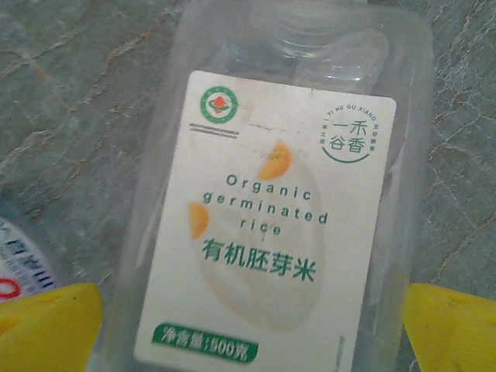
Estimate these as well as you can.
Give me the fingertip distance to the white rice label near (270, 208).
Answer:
I estimate 2.9 centimetres.
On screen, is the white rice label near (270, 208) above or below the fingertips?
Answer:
The white rice label near (270, 208) appears above the fingertips in the shot.
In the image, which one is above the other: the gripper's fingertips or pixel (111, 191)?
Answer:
In the image, pixel (111, 191) is above the gripper's fingertips.
